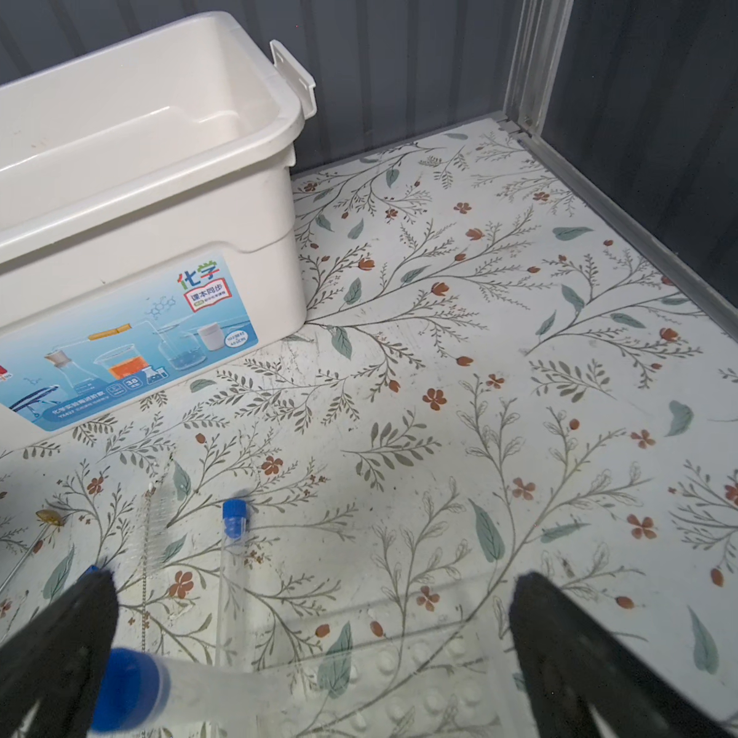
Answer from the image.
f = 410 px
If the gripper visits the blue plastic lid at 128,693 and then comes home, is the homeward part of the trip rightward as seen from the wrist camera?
yes
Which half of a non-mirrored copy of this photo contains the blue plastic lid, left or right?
left
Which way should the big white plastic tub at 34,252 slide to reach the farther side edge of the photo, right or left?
right
